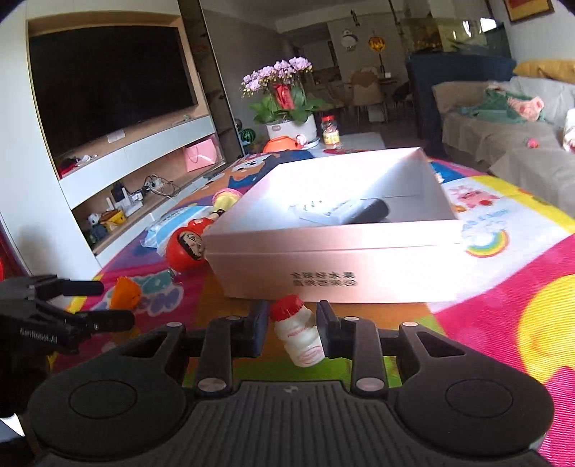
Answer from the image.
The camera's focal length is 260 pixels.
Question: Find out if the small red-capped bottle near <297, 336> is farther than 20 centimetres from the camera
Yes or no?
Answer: No.

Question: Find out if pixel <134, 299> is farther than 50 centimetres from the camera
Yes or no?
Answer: No.

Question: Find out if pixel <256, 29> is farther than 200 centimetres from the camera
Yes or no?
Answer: Yes.

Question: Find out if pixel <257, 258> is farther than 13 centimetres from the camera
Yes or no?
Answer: Yes.

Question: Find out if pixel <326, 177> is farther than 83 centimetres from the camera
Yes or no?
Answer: No.

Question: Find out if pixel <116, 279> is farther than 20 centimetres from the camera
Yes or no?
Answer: Yes.

